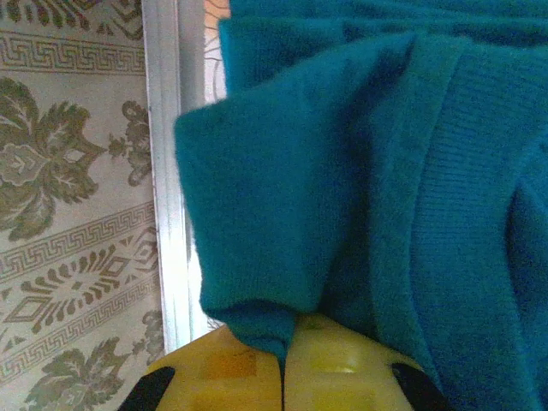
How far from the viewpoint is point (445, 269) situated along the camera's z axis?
69 millimetres

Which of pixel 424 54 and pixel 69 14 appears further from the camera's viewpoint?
pixel 69 14

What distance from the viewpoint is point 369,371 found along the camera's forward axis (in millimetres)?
61

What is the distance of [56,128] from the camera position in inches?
5.93

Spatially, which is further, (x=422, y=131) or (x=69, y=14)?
(x=69, y=14)

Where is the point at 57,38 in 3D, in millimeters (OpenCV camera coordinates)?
(-94, -72, 142)

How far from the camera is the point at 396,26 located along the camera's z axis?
6.8 cm

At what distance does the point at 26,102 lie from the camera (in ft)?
0.45

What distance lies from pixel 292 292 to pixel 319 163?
2.7 cm

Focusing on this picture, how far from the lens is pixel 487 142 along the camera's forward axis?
6.4 cm

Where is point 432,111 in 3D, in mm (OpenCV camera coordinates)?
(28, -17, 61)

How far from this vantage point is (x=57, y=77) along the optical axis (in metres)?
0.15

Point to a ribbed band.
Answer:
[462,171]

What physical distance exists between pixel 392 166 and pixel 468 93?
0.02 meters

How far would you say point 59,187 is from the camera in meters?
0.16

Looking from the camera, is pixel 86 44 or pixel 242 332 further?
pixel 86 44

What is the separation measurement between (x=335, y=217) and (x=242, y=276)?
23mm

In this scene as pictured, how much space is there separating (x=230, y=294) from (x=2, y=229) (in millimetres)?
131
